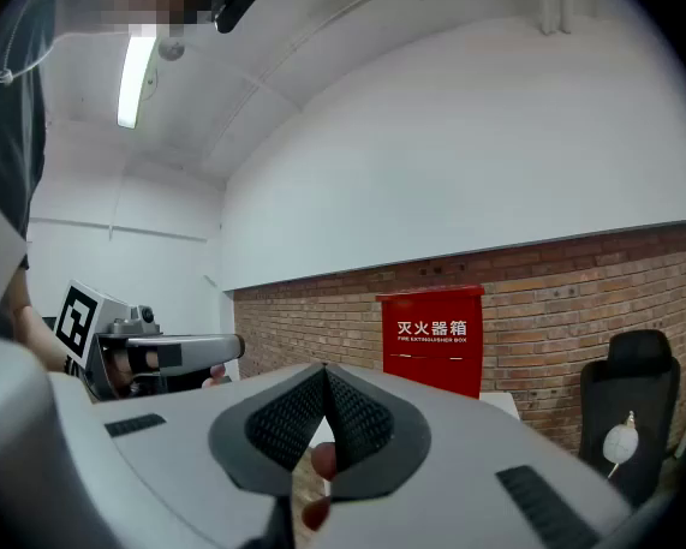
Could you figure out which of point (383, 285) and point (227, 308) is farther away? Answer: Point (227, 308)
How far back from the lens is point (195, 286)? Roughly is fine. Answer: 6 feet
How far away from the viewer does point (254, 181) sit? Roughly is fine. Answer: 6 feet
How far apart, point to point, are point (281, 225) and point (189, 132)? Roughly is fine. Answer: 6 feet
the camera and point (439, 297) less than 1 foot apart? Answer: No
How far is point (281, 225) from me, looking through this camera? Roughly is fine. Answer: 5 feet
